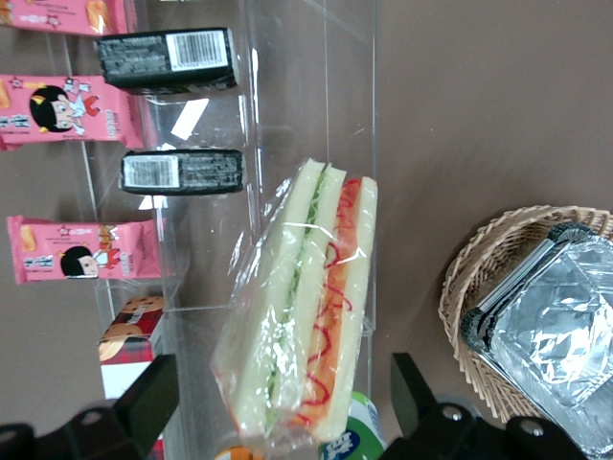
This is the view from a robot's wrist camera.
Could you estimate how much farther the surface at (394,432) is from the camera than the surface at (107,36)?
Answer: ~26.0 centimeters
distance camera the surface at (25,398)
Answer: ~40.3 centimeters
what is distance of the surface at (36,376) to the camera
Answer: ~39.9 centimeters
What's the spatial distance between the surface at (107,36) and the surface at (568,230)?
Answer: ~40.6 centimeters
